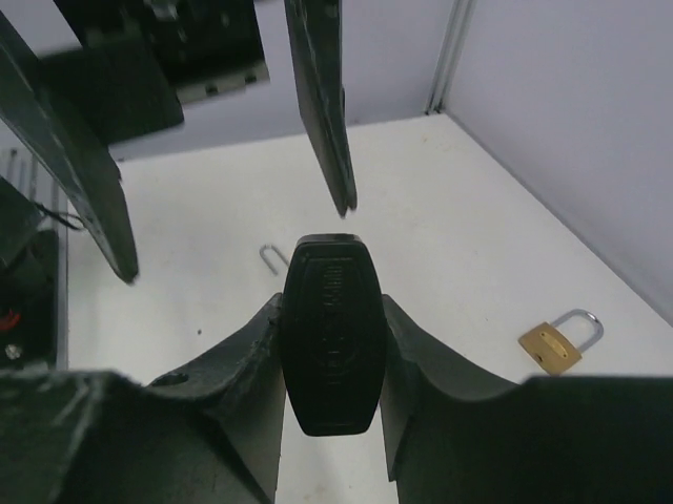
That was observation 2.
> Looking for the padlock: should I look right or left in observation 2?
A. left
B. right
B.
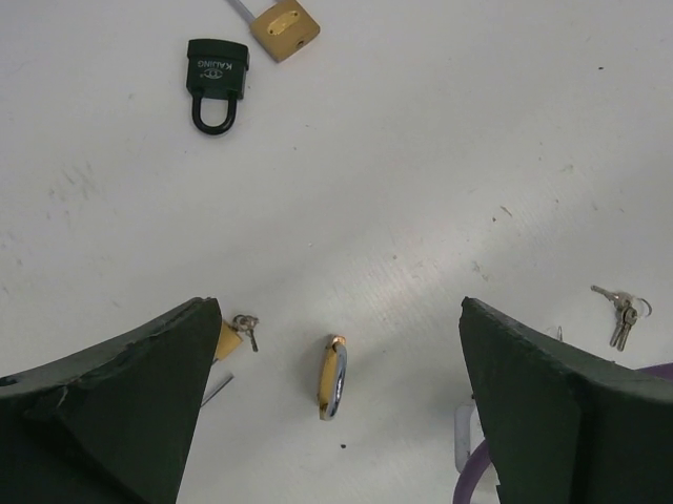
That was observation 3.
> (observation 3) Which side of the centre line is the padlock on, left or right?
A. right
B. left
B.
